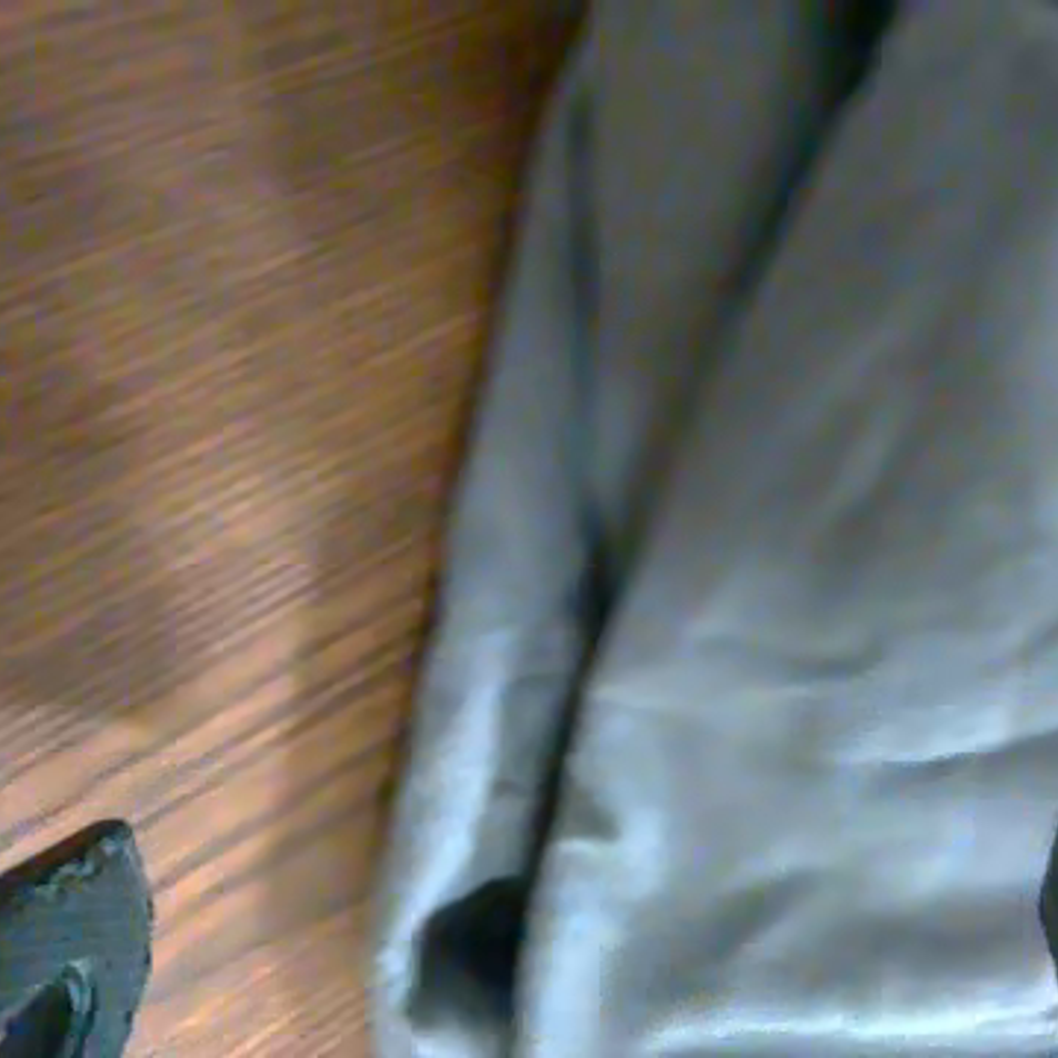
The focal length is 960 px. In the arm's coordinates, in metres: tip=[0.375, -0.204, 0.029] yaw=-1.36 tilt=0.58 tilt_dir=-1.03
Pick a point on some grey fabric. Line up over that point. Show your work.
Grey fabric: at (792, 474)
Where the gripper would land: (445, 718)
Gap right in the image ≈ 0.049 m
Gap up in the image ≈ 0.030 m
Image right, in the arm's axes = (cos(yaw), sin(yaw)) = (cos(-1.36), sin(-1.36)) = (0.209, -0.978)
Image up, in the arm's axes = (-sin(yaw), cos(yaw)) = (0.978, 0.209)
Move = gap right × image right + gap up × image up = 0.049 × (0.209, -0.978) + 0.030 × (0.978, 0.209) = (0.040, -0.042) m
Goal = tip + move = (0.375, -0.204) + (0.040, -0.042) = (0.415, -0.246) m
Distance to move = √(0.040² + (-0.042)²) = 0.058 m
Lined up to begin with (within 0.02 m)? 0.058 ≥ 0.02, so no
